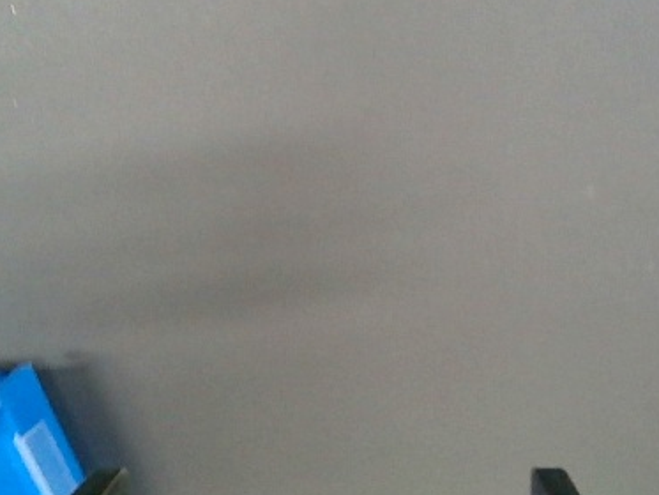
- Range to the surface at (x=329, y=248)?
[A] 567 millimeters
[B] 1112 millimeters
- [A]
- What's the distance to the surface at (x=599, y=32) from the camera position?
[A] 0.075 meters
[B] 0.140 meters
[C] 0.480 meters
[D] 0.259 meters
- [C]
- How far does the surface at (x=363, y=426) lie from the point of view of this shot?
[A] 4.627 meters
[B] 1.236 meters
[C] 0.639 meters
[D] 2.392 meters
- [C]
